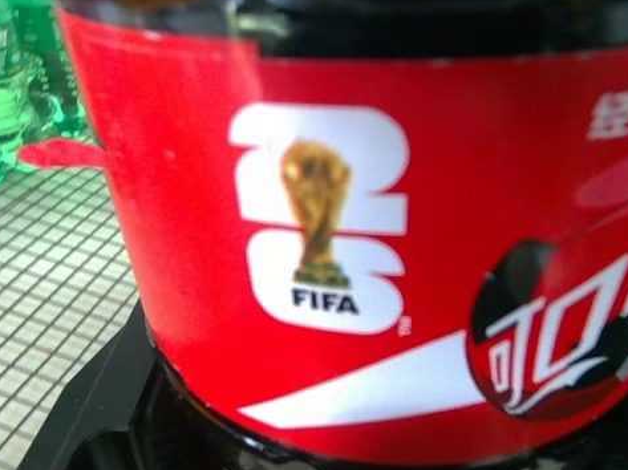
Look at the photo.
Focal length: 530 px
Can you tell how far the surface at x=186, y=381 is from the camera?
It's about 6.2 cm away.

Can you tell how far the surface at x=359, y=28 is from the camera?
It's about 4.0 cm away.

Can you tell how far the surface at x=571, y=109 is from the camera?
It's about 4.3 cm away.

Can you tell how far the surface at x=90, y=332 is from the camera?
It's about 26.9 cm away.

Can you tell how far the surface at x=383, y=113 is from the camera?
It's about 4.3 cm away.

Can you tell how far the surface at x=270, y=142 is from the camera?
It's about 4.6 cm away.

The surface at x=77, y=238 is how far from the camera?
The surface at x=77, y=238 sits about 32.0 cm away.

